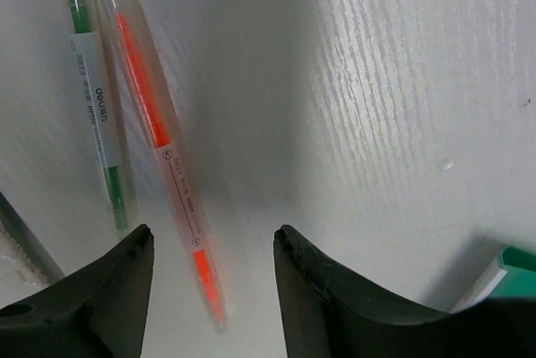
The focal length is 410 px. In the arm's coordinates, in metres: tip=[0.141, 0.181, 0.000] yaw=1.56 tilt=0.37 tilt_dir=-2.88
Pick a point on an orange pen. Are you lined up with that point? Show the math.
Orange pen: pixel (166, 179)
Where the gripper would land: (216, 209)
Offset right in the picture ≈ -0.019 m
Offset up in the picture ≈ 0.014 m
Picture right, in the arm's axes = (cos(yaw), sin(yaw)) = (cos(1.56), sin(1.56)) = (0.011, 1.000)
Picture up, in the arm's axes = (-sin(yaw), cos(yaw)) = (-1.000, 0.011)
Move = offset right × picture right + offset up × picture up = -0.019 × (0.011, 1.000) + 0.014 × (-1.000, 0.011) = (-0.014, -0.019) m
Target = tip + move = (0.141, 0.181) + (-0.014, -0.019) = (0.127, 0.162) m
Distance to move = √((-0.014)² + (-0.019)²) = 0.024 m
Lined up (within 0.02 m)? 0.024 ≥ 0.02, so no
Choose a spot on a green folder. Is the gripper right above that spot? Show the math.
Green folder: pixel (521, 266)
Where the gripper would land: (216, 209)
Offset right in the picture ≈ 0.114 m
Offset up in the picture ≈ -0.011 m
Picture right, in the arm's axes = (cos(yaw), sin(yaw)) = (cos(1.56), sin(1.56)) = (0.011, 1.000)
Picture up, in the arm's axes = (-sin(yaw), cos(yaw)) = (-1.000, 0.011)
Move = offset right × picture right + offset up × picture up = 0.114 × (0.011, 1.000) + (-0.011) × (-1.000, 0.011) = (0.012, 0.114) m
Target = tip + move = (0.141, 0.181) + (0.012, 0.114) = (0.153, 0.295) m
Distance to move = √(0.012² + 0.114²) = 0.115 m
Lined up (within 0.02 m)? 0.115 ≥ 0.02, so no
